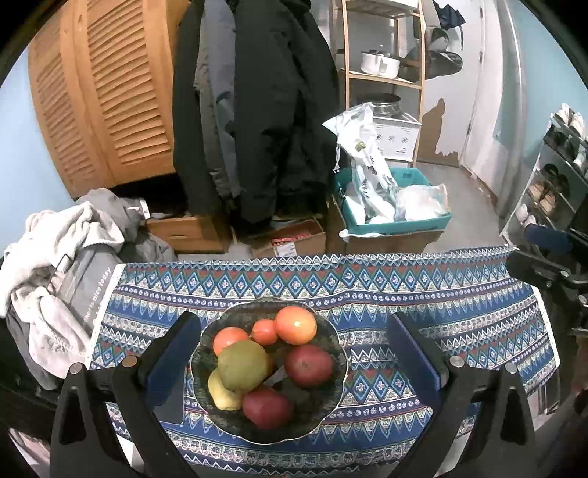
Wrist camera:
The orange at pixel (x=294, y=322) is roughly six centimetres across.
The yellow-green fruit at pixel (x=225, y=399) has a depth from the camera of twenty-six centimetres.
The orange at pixel (x=294, y=322) and the yellow-green fruit at pixel (x=225, y=399) are sixteen centimetres apart.
